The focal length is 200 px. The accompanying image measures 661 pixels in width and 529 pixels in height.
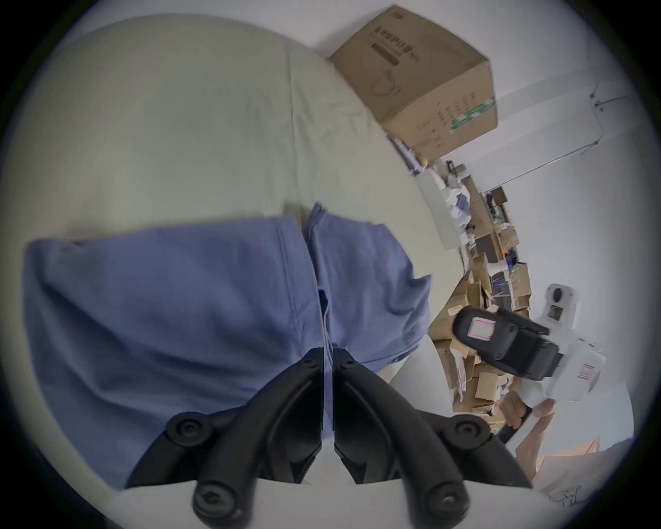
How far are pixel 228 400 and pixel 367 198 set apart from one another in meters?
0.318

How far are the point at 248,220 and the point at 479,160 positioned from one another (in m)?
2.949

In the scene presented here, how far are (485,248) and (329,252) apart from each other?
2232mm

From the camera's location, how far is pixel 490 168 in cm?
177.4

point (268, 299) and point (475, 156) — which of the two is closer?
point (268, 299)

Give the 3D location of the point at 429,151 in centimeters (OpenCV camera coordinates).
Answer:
(48.8, -56.4, 78.2)

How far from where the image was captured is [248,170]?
16.9 cm

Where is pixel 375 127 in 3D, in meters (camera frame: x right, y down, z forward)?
(0.138, -0.428, 0.503)

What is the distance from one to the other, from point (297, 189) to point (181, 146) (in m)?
0.132

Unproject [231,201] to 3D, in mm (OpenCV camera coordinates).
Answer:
(-86, -55, 149)

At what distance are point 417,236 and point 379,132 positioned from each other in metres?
0.363

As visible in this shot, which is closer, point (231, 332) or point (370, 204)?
point (231, 332)

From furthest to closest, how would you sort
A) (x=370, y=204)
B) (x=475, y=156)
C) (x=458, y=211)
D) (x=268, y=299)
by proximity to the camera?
(x=475, y=156)
(x=458, y=211)
(x=370, y=204)
(x=268, y=299)

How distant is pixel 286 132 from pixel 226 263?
20.0 centimetres

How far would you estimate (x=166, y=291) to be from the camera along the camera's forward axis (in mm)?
99

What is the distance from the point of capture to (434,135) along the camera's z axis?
653 millimetres

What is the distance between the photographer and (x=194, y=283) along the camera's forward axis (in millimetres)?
113

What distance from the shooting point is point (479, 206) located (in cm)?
125.3

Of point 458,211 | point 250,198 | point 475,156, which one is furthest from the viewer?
point 475,156

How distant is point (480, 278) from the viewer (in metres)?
1.329

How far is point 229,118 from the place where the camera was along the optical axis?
6.51 inches

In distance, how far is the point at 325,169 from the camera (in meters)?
0.252

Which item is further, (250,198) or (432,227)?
(432,227)
